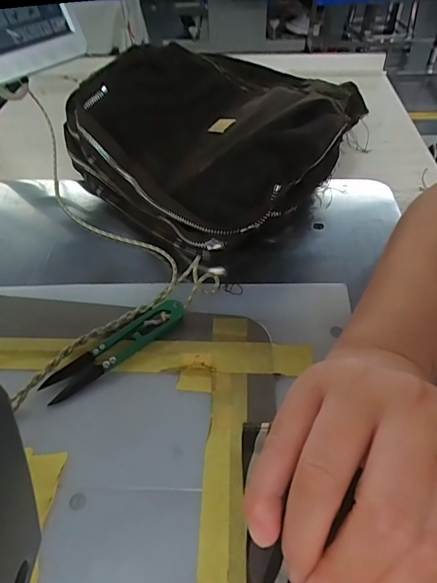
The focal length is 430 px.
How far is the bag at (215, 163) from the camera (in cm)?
39.4
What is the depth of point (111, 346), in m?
0.287
